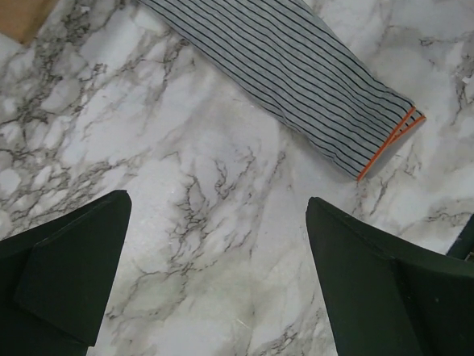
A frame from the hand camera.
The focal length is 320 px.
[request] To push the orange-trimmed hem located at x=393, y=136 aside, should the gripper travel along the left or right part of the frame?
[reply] right
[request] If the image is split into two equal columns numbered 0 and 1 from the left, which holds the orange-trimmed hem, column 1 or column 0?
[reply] column 1
